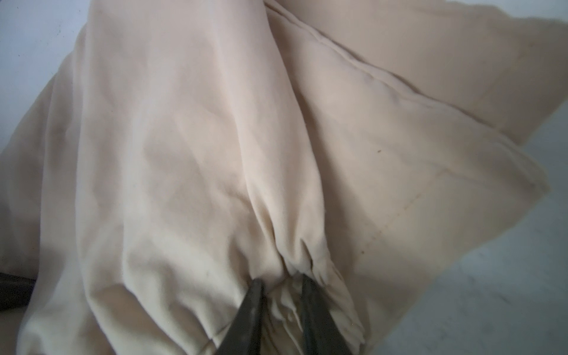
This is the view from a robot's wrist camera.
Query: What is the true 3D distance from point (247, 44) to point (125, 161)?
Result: 0.093 m.
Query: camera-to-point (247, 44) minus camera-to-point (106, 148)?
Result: -0.028 m.
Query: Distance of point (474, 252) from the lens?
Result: 0.090 m.
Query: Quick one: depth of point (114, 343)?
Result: 0.097 m.
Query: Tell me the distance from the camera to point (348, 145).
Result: 0.101 m.
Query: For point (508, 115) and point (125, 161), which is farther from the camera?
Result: Point (125, 161).
